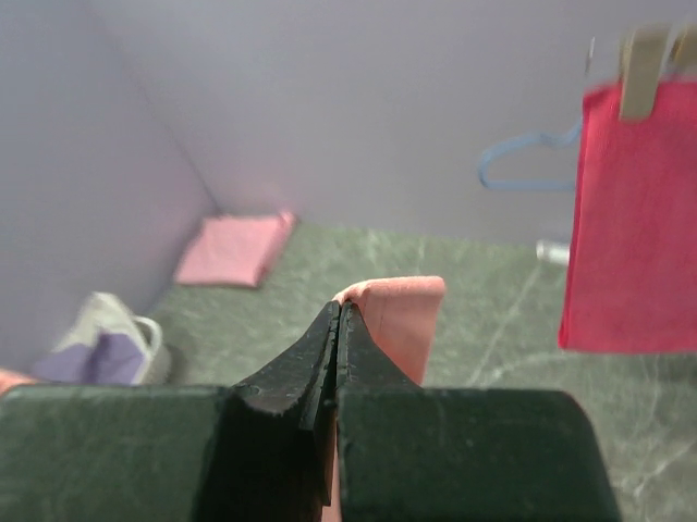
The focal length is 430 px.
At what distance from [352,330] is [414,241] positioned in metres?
0.786

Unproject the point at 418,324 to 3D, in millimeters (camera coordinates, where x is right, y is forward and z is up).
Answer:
(24, 168, -26)

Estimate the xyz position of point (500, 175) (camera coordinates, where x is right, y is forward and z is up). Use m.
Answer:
(0.241, 0.719, 0.140)

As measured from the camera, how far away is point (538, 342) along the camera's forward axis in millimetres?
672

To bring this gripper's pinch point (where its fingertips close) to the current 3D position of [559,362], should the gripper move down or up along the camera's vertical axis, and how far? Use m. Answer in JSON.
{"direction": "down", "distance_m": 0.138}

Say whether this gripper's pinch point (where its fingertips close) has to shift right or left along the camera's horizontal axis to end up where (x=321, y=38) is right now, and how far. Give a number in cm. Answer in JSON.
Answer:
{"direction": "left", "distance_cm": 5.0}

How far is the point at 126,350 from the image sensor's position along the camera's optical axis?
0.780 metres

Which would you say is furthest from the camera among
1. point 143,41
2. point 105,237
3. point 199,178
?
point 199,178

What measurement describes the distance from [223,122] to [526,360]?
2.423 feet

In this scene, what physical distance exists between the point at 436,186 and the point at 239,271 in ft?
1.497

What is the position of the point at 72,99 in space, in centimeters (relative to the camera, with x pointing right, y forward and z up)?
(-53.6, 79.7, 30.0)

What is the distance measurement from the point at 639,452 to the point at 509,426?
655 mm

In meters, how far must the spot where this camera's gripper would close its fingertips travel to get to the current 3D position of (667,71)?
0.306

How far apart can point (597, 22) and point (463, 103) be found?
19.7 centimetres

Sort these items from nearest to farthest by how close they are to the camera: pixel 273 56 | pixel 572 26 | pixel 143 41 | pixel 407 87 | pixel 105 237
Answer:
pixel 572 26 → pixel 407 87 → pixel 273 56 → pixel 143 41 → pixel 105 237

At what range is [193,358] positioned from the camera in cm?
83.9

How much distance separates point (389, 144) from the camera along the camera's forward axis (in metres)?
0.766

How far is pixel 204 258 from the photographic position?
1.010 metres

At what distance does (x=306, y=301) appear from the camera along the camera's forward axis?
85.9cm

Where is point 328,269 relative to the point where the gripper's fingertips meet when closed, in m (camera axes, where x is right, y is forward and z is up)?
(-0.055, 0.754, -0.003)

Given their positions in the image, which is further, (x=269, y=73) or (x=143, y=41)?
(x=143, y=41)

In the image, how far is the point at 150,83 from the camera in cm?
89.7

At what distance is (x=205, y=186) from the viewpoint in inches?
43.53

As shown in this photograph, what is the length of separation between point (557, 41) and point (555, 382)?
465 millimetres

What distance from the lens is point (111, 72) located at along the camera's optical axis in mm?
856

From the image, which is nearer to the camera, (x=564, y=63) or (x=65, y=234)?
(x=564, y=63)
